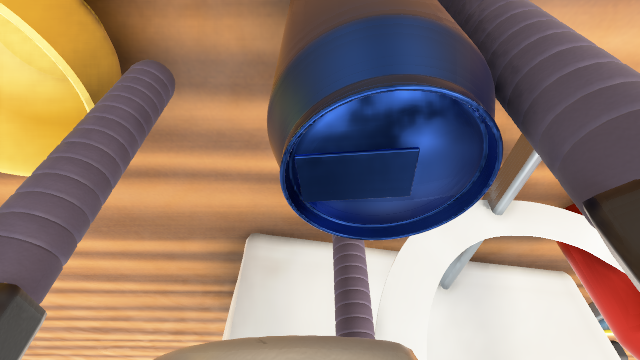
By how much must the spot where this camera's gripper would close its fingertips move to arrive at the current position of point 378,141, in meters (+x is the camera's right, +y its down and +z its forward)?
(0.013, 0.026, -0.081)

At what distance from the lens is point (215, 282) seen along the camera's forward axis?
1.130 ft

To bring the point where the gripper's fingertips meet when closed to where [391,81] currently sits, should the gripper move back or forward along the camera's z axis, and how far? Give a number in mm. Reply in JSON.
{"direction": "back", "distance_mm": 91}

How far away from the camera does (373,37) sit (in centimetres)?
5.1

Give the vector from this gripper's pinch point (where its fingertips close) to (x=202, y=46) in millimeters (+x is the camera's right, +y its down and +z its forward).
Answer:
(-56, -33, 12)

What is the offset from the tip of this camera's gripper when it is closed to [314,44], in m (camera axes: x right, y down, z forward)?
(0.001, 0.008, -0.082)

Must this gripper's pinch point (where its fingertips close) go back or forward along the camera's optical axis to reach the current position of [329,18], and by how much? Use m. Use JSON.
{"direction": "back", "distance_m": 0.078}

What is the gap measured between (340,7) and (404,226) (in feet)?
0.170

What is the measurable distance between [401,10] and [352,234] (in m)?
0.049

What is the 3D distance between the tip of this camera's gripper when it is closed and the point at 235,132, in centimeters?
7.2

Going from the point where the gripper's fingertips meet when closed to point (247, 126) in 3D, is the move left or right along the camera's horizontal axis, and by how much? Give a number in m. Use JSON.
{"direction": "left", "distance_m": 0.042}

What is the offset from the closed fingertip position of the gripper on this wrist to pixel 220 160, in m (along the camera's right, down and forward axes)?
(-0.066, 0.020, 0.069)

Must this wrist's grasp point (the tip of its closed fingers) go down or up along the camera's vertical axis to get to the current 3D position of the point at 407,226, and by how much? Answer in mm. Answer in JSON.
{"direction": "down", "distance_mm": 45}

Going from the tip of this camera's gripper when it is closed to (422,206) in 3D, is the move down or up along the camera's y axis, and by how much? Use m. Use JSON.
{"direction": "down", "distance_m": 0.039}

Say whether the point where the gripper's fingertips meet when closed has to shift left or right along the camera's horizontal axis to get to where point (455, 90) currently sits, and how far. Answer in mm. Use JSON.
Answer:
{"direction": "right", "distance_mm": 23}

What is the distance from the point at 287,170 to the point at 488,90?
41mm

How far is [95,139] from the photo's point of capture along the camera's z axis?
0.272 ft

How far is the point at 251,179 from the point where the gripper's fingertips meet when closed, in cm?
10.1

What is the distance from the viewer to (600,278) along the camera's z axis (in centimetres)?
20.5

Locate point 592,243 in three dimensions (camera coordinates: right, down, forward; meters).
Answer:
(0.172, 0.040, 0.189)
